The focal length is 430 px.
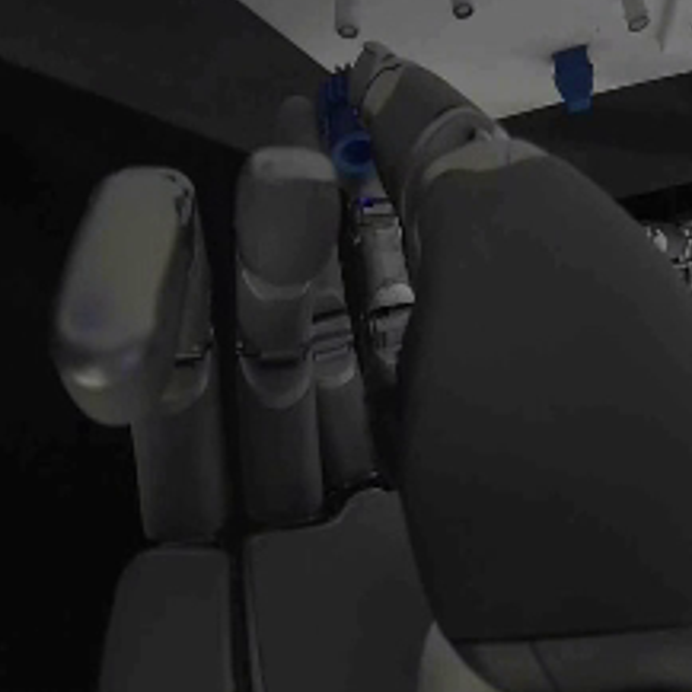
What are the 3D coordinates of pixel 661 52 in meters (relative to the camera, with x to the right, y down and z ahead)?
(0.167, -0.123, 0.161)

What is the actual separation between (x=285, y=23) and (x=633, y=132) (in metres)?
0.306

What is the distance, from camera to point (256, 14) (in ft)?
0.488

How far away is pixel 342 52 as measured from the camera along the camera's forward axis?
0.175m

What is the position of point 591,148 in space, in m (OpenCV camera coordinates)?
(0.220, -0.140, 0.322)

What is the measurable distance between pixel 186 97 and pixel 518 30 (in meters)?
0.174

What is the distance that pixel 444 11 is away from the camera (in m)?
0.145

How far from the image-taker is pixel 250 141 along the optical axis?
11.02 inches

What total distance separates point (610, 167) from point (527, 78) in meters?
0.267

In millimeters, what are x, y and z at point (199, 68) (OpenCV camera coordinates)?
(-76, -101, 186)

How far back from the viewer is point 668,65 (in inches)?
6.87

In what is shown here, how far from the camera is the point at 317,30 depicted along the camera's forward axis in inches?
6.20

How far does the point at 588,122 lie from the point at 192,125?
28.4 centimetres

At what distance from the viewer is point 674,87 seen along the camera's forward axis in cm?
20.3

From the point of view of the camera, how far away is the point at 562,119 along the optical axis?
0.862 ft

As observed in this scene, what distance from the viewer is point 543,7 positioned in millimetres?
140

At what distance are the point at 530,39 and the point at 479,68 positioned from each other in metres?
0.033

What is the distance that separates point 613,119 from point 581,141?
48 mm
